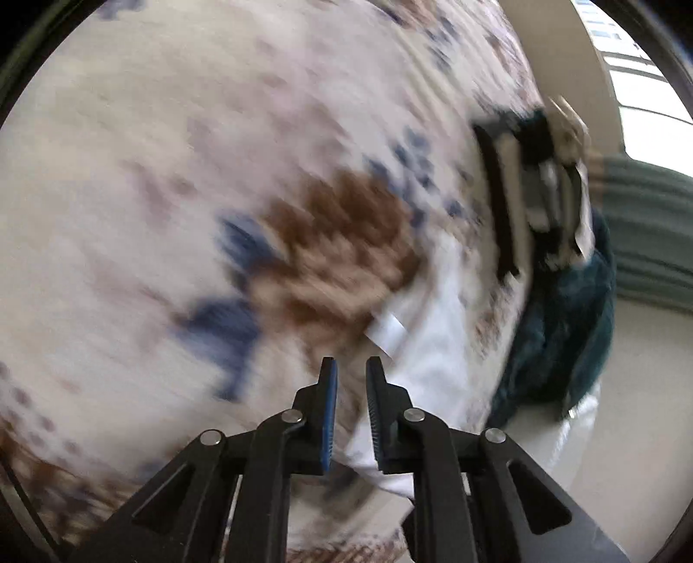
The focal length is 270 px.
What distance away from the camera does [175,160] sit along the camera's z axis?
84mm

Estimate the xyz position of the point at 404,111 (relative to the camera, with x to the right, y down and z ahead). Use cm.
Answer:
(4.6, -14.8, 17.8)

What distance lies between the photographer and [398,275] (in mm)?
211

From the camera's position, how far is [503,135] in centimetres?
30.2

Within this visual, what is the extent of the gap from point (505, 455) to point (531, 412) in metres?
1.222

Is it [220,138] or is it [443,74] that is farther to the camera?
[443,74]

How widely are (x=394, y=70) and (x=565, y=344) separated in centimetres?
97.2

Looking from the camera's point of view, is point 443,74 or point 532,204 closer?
point 443,74

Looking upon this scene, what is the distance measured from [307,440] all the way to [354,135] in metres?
0.165

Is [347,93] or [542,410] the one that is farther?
[542,410]

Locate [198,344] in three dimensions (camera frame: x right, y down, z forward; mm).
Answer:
(-73, 26, 112)

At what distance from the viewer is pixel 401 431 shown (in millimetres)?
70

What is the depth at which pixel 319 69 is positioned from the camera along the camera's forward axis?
0.118m

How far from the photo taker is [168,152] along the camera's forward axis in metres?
0.080

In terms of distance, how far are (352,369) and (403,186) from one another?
146 millimetres

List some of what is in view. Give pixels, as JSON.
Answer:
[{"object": "garment", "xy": [438, 347]}]

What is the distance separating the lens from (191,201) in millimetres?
94

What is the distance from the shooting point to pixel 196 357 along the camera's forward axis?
112mm
